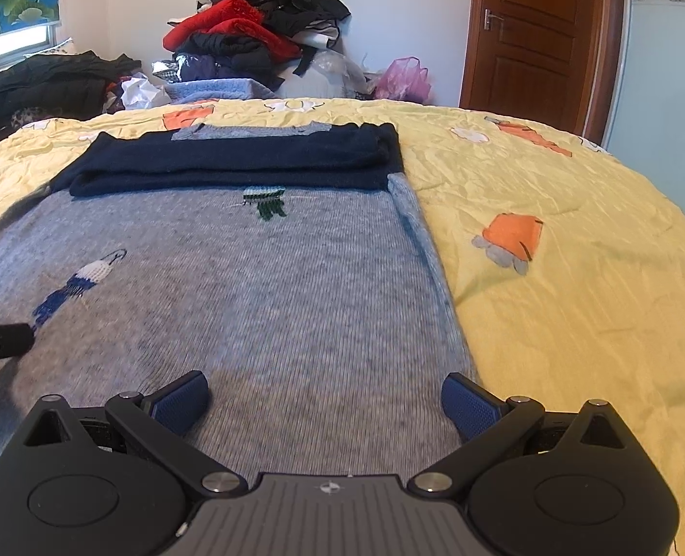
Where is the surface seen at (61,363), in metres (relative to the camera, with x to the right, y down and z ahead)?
(-0.139, 0.042, 0.136)

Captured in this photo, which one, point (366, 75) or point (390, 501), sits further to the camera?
point (366, 75)

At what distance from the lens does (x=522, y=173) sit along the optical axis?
37.4 centimetres

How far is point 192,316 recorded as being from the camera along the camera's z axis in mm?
171

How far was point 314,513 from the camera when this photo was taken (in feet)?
0.156

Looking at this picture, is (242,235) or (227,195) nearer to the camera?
(242,235)

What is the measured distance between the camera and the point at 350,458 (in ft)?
0.391

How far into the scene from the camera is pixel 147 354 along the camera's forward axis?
0.149 metres

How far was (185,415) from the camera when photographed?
0.107 meters

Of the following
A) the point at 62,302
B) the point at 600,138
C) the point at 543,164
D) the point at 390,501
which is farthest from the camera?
the point at 600,138

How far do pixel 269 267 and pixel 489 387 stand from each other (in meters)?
0.135

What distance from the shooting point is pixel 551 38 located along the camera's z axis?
5.342 ft

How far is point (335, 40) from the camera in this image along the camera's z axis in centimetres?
178.1

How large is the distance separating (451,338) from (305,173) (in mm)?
203

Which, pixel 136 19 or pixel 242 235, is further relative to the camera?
pixel 136 19

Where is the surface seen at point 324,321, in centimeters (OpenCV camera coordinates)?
(-0.9, 2.1, 17.4)

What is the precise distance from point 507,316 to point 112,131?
594 millimetres

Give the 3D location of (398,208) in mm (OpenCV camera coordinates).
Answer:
(43, -53, 273)

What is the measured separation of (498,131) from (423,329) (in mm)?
507

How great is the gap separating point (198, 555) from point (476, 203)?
0.316 meters

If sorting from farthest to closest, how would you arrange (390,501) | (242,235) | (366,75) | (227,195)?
(366,75) → (227,195) → (242,235) → (390,501)

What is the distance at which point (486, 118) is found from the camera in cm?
60.3

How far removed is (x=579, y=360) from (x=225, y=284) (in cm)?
19.8
